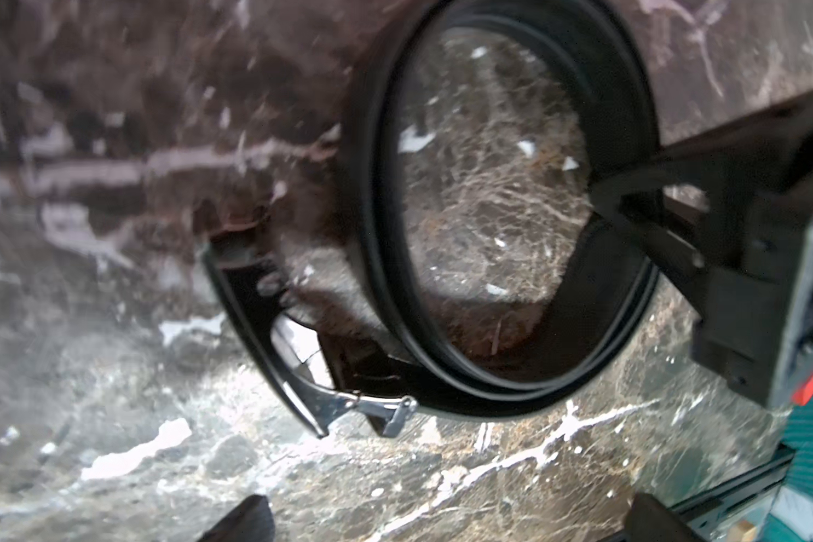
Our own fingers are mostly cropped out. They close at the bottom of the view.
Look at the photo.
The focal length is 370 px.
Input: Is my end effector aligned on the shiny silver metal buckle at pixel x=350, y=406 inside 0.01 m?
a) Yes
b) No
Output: b) No
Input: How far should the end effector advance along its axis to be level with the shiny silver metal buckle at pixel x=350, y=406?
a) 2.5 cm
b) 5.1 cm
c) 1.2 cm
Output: a) 2.5 cm
